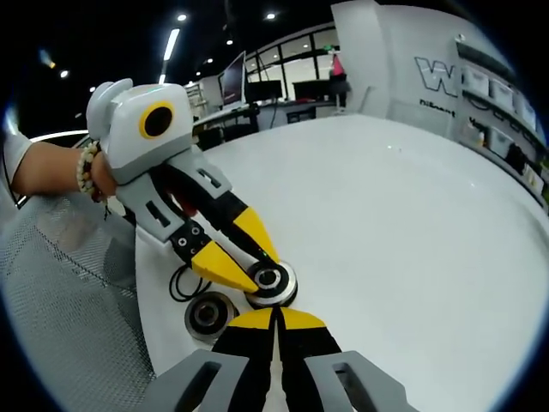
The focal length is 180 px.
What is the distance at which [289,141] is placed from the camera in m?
0.482

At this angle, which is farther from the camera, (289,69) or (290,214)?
(289,69)

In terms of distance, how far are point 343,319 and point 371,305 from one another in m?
0.025

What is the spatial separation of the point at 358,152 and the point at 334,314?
0.365 meters

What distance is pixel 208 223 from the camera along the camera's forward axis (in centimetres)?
22.7

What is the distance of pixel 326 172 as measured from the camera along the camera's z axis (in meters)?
0.299

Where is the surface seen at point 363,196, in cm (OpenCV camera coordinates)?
(12.0, -3.1, 23.1)

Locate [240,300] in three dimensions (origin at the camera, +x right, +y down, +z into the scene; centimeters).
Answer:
(-3.0, 6.8, 13.8)

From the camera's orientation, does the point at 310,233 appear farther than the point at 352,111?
No

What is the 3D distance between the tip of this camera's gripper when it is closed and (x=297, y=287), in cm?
1.6

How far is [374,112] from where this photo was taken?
143.5 centimetres

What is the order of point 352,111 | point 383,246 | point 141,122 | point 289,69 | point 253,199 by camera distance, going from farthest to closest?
point 289,69 > point 352,111 > point 253,199 > point 383,246 > point 141,122

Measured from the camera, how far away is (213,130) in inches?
107.41

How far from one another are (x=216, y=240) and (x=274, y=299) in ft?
0.361

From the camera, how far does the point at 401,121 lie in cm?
81.0

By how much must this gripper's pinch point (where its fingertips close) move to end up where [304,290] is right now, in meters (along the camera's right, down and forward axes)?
(0.019, -0.003, 0.014)

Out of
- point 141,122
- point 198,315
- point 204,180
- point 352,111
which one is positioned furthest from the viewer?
point 352,111

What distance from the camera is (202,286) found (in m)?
0.152

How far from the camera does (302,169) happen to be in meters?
0.316

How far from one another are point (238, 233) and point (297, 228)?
81 millimetres

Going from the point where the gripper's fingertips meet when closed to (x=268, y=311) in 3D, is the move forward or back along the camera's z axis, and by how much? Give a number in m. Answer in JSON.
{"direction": "back", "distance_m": 0.026}

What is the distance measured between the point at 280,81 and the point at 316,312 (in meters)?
2.907

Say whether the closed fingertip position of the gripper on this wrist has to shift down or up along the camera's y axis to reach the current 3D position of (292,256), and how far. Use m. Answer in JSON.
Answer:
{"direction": "up", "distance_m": 0.026}

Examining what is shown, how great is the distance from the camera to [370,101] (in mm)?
1406

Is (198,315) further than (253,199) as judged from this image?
No

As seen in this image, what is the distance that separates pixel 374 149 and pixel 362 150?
1.56 inches

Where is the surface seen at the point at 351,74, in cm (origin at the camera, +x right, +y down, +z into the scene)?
(92.4, -179.2, 158.0)
